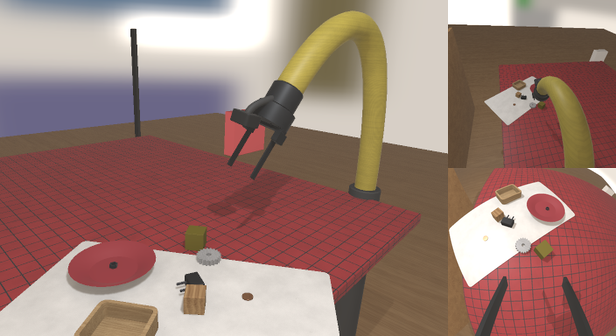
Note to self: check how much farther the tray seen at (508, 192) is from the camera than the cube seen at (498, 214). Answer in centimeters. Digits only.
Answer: 6.2
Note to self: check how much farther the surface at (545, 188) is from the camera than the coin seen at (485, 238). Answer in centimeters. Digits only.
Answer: 8.9
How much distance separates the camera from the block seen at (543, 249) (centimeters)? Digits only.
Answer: 23.3
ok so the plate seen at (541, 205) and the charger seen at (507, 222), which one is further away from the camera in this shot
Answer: plate
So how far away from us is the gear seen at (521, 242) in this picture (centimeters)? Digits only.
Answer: 25.5
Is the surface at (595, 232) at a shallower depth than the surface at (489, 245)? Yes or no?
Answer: No.
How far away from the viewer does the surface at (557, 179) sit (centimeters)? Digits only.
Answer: 39.1
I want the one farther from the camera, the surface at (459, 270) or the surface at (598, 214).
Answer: surface at (459, 270)
